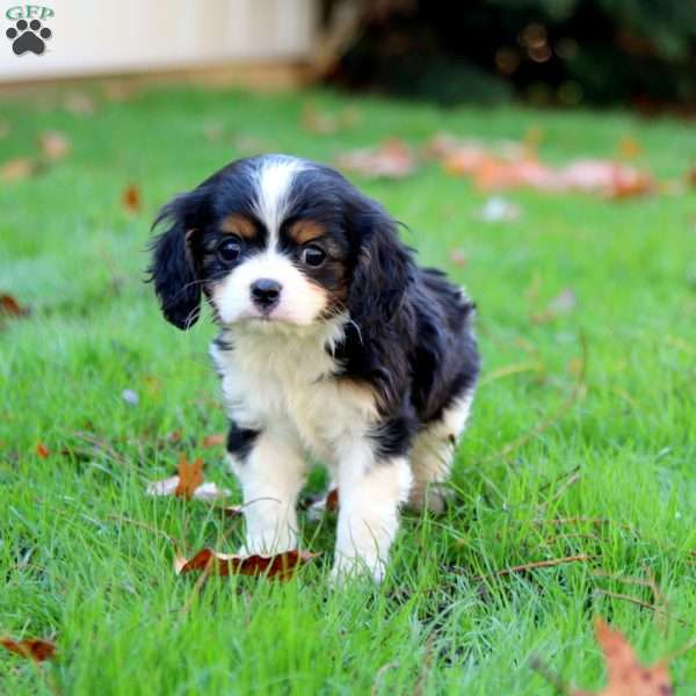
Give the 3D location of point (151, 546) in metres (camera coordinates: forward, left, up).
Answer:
(2.58, 0.46, -0.47)

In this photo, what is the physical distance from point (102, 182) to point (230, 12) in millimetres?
6080

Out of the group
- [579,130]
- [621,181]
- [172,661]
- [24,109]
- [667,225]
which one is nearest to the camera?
[172,661]

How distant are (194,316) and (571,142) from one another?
8.50 metres

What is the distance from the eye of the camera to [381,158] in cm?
830

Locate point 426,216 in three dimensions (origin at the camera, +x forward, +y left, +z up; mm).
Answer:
(6547, -467, 785)

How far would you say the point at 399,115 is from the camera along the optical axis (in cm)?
1122

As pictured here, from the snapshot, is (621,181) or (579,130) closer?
(621,181)

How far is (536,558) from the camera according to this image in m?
2.67

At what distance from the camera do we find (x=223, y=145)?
28.5 ft

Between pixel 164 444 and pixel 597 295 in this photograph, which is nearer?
pixel 164 444

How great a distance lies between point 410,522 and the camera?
306cm

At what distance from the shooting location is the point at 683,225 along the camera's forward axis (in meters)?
6.66

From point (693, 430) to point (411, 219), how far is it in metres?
3.20

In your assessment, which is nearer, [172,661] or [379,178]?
[172,661]

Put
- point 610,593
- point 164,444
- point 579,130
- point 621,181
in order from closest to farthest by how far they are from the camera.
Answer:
point 610,593
point 164,444
point 621,181
point 579,130

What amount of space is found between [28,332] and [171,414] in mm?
959

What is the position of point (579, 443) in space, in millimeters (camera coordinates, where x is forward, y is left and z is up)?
(3332, -702, -290)

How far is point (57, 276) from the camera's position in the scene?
4.90m

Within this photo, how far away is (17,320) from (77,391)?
3.11ft

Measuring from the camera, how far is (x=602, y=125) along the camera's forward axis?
470 inches

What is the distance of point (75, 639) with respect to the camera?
212 cm

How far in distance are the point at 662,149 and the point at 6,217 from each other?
22.4 ft
